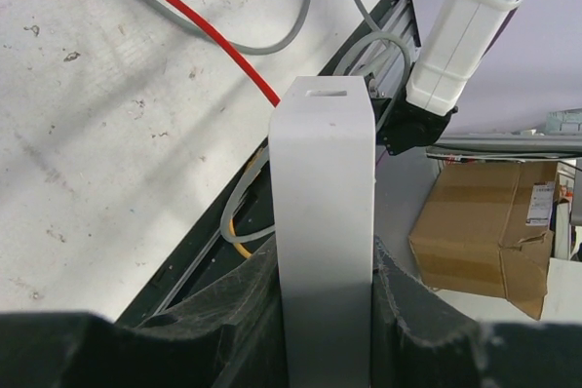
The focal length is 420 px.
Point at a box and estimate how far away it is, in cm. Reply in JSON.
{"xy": [482, 236], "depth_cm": 77.5}
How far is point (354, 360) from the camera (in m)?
0.111
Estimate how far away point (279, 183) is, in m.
0.092
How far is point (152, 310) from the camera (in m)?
0.334
